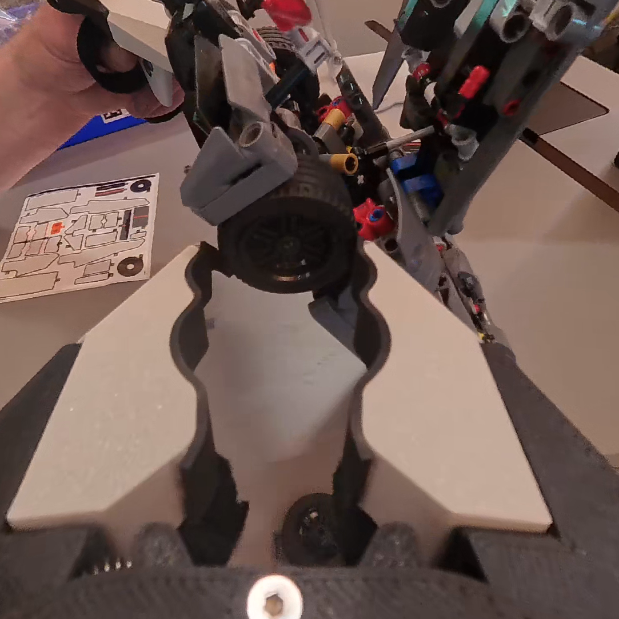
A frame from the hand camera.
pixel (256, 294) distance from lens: 38.7 centimeters
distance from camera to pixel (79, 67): 27.3 centimeters
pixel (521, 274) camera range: 38.6 centimeters
